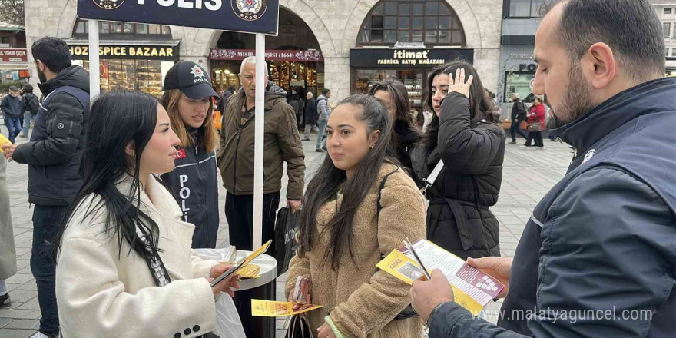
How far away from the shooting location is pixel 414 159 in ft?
10.9

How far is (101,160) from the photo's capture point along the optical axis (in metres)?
1.76

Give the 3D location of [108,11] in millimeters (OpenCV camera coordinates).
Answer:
(-1446, -990, 3010)

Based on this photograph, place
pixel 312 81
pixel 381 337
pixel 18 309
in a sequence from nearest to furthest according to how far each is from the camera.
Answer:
pixel 381 337 < pixel 18 309 < pixel 312 81

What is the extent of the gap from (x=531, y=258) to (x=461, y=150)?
5.15ft

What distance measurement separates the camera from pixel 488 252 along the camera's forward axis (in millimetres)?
2900

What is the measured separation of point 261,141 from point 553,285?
264 centimetres

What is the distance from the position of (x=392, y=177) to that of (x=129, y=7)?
2.02m

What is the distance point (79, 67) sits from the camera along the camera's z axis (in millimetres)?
3547

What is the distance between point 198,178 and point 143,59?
19.4 metres

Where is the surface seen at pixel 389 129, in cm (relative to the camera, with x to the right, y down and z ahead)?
(26, -20, 238)

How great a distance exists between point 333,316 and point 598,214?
4.35ft

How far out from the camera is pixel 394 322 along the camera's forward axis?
2195 millimetres

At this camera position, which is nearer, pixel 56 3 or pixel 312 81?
pixel 56 3

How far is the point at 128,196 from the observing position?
70.0 inches

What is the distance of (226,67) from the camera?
2275 cm

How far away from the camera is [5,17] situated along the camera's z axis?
118ft

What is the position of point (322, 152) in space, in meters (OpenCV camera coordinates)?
(-0.48, -0.50, 14.52)

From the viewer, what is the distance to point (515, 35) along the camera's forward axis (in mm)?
18938

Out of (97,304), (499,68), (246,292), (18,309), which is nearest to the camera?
(97,304)

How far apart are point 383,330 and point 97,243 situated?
49.8 inches

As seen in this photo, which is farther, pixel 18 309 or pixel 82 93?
pixel 18 309

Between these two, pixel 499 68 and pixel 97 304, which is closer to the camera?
pixel 97 304
